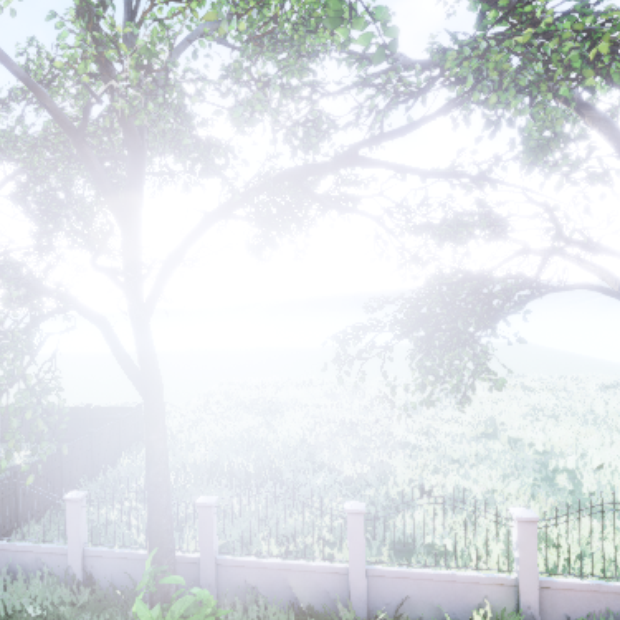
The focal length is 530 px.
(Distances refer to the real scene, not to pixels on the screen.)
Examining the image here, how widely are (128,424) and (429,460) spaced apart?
12.9 metres

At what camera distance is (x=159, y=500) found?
1097 cm

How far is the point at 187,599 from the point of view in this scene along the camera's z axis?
8.73 m

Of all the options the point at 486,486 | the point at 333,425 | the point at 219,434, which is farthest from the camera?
the point at 333,425

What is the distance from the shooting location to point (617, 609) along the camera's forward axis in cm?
1130

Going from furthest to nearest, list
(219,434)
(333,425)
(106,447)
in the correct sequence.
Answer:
(333,425)
(219,434)
(106,447)

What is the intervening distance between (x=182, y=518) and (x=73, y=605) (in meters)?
4.73

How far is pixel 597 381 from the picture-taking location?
137ft

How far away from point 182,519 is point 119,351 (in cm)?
777

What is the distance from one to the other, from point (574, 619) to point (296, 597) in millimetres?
5457

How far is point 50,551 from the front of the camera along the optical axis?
12013mm

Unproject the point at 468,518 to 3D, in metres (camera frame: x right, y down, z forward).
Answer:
(4.45, 6.11, 16.36)

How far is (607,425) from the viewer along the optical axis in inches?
1073

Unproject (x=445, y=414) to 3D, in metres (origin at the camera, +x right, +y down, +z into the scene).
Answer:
(7.27, 5.90, 31.35)

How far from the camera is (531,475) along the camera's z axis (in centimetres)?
2086

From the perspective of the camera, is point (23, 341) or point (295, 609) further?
point (295, 609)

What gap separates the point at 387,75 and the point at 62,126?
20.0 ft

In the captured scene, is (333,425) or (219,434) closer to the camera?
(219,434)

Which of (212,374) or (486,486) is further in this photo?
(212,374)

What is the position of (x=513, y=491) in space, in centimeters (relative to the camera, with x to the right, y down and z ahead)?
(638, 594, 1845)

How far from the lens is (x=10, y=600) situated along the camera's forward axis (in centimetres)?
1102

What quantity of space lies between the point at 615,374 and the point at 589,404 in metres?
13.1

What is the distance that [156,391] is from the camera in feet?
36.4
